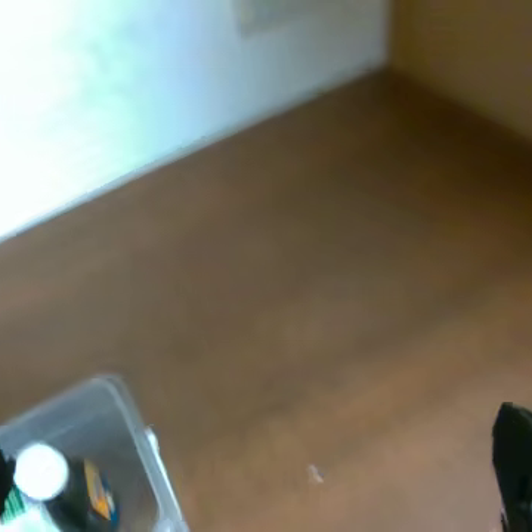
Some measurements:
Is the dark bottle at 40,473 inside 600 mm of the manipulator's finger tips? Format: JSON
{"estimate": true}
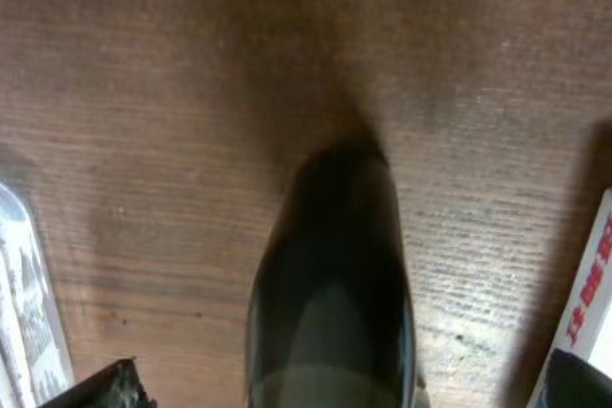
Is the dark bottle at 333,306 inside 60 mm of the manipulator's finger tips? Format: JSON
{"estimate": true}
